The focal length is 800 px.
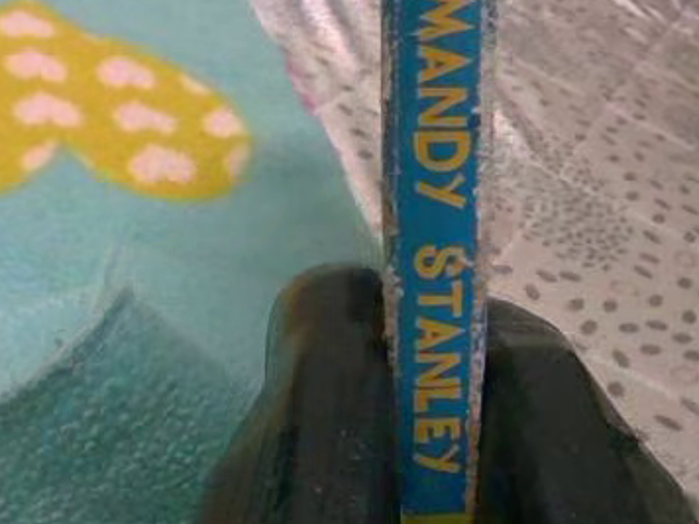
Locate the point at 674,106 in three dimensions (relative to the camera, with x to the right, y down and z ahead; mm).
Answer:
(188, -89, 460)

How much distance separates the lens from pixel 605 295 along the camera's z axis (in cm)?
28.4

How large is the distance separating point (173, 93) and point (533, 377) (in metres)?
0.246

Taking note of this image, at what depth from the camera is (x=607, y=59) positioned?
48.5 centimetres

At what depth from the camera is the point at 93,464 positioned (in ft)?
0.486

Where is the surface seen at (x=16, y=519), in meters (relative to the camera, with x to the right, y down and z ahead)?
(-0.059, 0.045, 0.141)

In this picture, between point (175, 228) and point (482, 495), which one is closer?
point (482, 495)

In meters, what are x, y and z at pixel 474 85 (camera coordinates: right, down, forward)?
(0.010, -0.014, 0.063)

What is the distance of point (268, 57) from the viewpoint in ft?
1.110

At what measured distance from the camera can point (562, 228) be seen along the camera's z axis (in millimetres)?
312

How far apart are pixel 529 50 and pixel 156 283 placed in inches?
12.67

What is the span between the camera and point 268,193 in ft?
0.843

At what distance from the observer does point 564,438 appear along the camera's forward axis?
2.54 inches

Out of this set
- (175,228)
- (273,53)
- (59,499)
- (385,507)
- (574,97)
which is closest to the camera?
(385,507)

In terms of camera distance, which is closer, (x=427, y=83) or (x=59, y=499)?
(x=427, y=83)

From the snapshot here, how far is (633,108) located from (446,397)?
409 millimetres

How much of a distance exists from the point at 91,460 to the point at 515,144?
0.259 m

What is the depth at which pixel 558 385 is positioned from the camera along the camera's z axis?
0.230ft

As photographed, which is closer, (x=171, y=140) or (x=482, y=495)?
(x=482, y=495)

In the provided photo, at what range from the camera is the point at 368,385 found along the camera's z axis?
0.225ft

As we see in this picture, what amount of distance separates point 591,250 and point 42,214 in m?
0.197

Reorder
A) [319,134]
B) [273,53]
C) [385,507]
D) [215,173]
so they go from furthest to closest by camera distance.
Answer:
1. [273,53]
2. [319,134]
3. [215,173]
4. [385,507]
